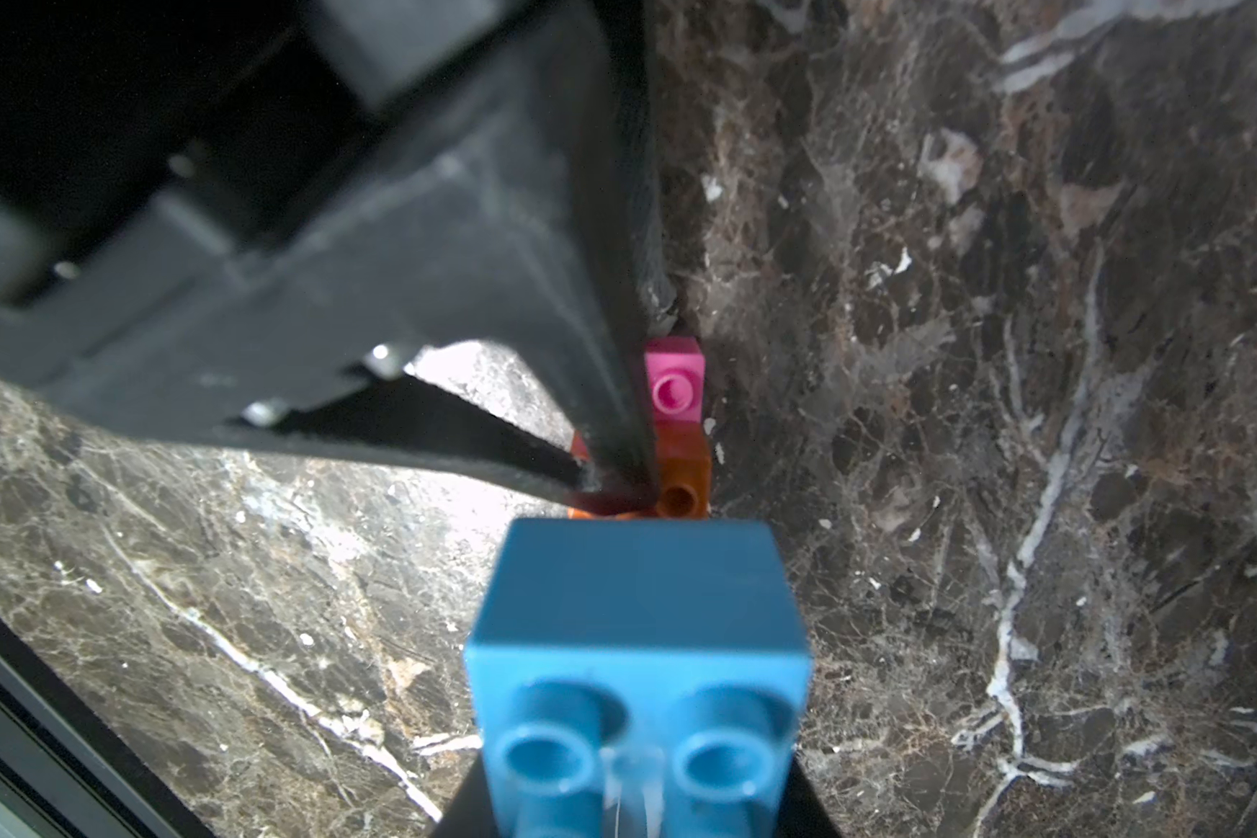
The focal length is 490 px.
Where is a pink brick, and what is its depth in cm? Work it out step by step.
Position in the image: (673, 353)
Edge pixels: (674, 337), (674, 421)
Size in pixels = 421 − 337 = 84 px
Actual size ≈ 1.9 cm
Depth = focal length × actual size ÷ size in pixels = 490 × 1.9 ÷ 84 = 11.1 cm
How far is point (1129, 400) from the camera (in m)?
0.140
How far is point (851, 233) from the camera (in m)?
0.125
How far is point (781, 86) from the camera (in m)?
0.114
